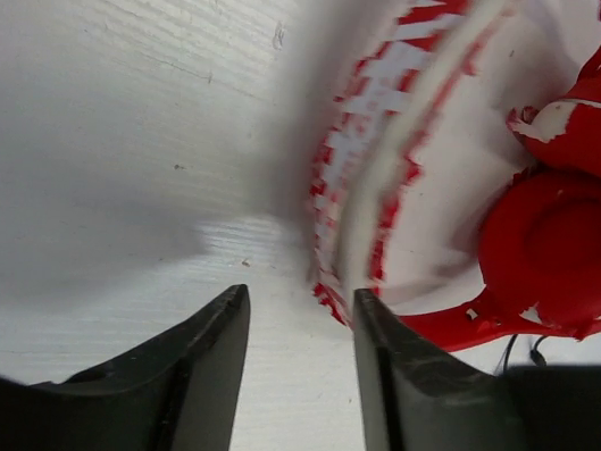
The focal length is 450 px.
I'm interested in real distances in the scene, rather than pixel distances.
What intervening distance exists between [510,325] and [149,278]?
6.48 inches

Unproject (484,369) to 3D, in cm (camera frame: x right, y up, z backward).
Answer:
(13.4, -10.5, -31.4)

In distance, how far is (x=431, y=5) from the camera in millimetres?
135

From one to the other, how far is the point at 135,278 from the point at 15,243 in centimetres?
3.7

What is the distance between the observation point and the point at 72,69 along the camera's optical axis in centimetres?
12.2

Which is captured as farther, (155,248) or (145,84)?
(155,248)

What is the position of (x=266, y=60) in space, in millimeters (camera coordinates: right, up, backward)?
(-11, 53, -145)

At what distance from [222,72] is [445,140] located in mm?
107

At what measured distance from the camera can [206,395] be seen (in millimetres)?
107

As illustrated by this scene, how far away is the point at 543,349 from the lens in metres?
0.35

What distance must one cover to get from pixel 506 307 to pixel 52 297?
0.622 feet

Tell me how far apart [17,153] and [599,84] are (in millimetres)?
209

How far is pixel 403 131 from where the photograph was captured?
133 millimetres

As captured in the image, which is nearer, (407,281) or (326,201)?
(326,201)

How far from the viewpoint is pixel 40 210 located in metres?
0.13

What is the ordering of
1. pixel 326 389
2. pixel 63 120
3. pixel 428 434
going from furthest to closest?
pixel 326 389, pixel 63 120, pixel 428 434

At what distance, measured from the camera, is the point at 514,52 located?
0.643 ft

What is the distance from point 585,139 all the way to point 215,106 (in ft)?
0.49

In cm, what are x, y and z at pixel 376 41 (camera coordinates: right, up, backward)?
(2.7, 6.6, -16.1)

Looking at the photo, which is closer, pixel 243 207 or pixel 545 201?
pixel 243 207

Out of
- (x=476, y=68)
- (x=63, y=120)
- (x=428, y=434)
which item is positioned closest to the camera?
(x=428, y=434)

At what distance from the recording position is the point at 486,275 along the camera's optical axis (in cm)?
21.8

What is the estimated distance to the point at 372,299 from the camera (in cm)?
13.0
